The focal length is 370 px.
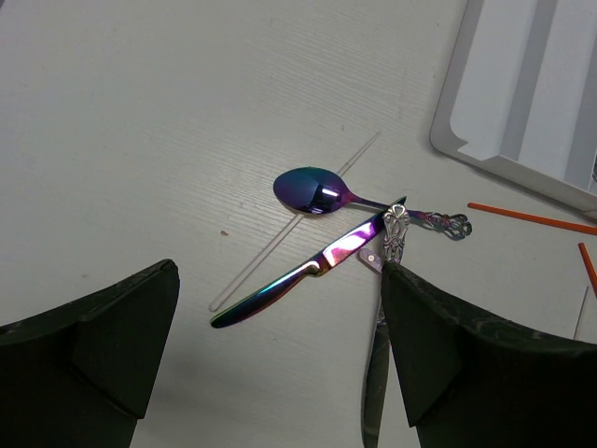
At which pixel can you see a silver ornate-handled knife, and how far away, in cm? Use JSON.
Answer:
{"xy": [392, 233], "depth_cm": 35.2}

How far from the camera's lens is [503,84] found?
390mm

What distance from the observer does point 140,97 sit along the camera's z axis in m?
0.330

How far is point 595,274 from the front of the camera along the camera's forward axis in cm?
38.6

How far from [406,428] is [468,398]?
1.016 ft

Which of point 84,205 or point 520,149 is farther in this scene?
point 520,149

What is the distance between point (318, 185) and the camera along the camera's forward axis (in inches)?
13.12

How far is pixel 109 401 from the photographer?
0.312 feet

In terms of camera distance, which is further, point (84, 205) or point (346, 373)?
point (346, 373)

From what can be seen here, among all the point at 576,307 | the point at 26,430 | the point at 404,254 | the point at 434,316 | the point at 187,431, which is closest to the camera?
the point at 26,430

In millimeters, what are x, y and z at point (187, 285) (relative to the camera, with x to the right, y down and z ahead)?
(-91, 50, 318)

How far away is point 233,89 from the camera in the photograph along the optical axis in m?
0.345

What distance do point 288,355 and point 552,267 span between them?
291 mm

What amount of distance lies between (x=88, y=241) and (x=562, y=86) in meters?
0.510

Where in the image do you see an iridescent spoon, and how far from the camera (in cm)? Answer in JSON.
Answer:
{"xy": [312, 189], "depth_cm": 33.3}

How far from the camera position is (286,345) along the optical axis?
1.071 ft

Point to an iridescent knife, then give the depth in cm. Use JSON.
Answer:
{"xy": [298, 275], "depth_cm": 33.4}

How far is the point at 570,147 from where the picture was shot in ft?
1.289

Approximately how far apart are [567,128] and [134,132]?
44.8cm

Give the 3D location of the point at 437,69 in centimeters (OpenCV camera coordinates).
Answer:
(15.5, -16.7, 38.4)
